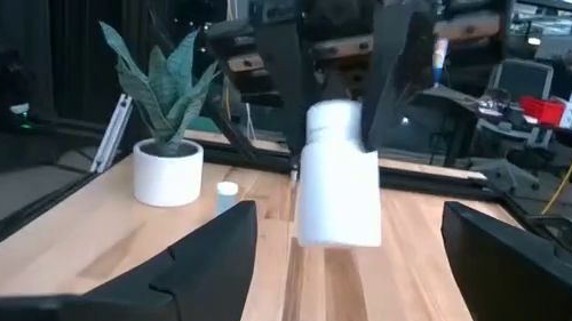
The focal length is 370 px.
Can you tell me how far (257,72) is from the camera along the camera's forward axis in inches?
9.79

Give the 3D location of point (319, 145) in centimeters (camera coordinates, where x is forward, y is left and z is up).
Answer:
(17.2, -1.6, 0.7)

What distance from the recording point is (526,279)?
2.60 inches

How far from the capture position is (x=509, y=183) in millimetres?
3134

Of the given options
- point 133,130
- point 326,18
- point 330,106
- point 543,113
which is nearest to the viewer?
point 330,106

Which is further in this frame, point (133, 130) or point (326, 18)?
point (133, 130)

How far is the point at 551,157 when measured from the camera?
308.3cm

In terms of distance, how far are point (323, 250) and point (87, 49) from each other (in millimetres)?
2523

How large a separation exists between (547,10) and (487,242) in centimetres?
414.6

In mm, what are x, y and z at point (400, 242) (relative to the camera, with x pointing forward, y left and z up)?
(515, -164, -117)

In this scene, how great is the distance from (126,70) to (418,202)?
1.650 feet

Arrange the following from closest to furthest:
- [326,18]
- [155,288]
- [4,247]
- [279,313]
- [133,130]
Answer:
[155,288], [326,18], [279,313], [4,247], [133,130]

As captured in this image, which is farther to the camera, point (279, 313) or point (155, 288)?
point (279, 313)

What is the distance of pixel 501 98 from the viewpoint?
8.000 ft

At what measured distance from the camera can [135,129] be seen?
0.664 meters

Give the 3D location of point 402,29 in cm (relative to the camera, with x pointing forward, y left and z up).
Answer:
(18.1, -5.9, 6.7)

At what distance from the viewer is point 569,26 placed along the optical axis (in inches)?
123.43

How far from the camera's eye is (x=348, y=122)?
0.171 m

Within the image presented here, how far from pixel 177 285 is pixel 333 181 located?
0.356ft

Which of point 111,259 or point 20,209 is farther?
point 20,209

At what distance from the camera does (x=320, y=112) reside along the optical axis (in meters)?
0.176

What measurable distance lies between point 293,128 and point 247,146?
526 mm

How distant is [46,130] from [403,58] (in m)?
0.733
